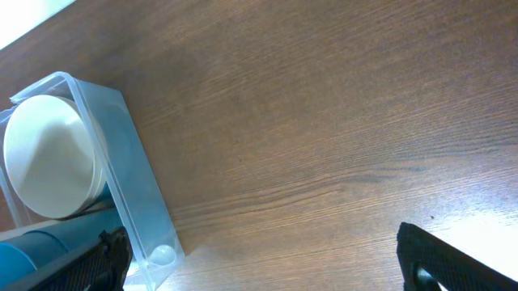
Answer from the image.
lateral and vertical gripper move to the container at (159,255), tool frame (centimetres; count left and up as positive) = (+13.4, -21.4)
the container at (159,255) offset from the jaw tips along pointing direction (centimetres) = 18.8
